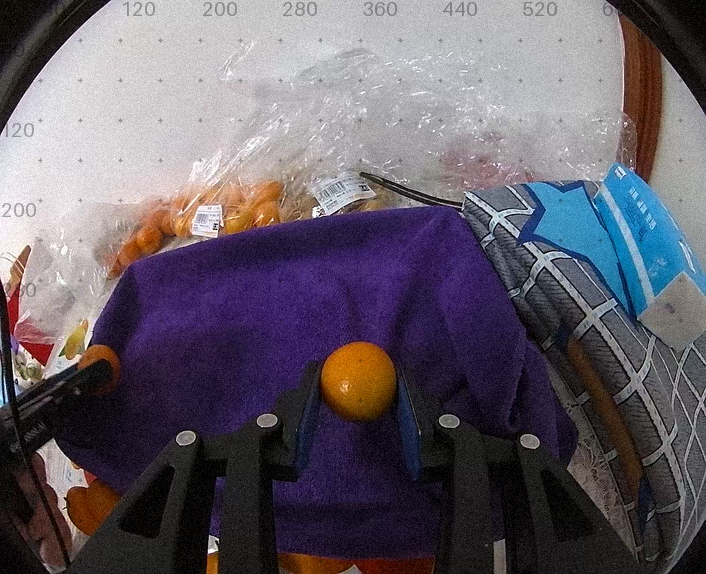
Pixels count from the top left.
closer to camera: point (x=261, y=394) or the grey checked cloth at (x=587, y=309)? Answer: The grey checked cloth at (x=587, y=309)
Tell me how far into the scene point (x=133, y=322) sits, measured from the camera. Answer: Around 19.9 centimetres
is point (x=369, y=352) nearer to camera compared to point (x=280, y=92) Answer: Yes
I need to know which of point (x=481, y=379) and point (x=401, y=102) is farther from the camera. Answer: Point (x=401, y=102)
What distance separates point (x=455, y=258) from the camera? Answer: Around 16.7 centimetres
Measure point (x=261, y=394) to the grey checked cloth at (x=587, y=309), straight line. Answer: Around 18.8 centimetres
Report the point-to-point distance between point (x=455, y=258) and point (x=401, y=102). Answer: Around 20.9 centimetres
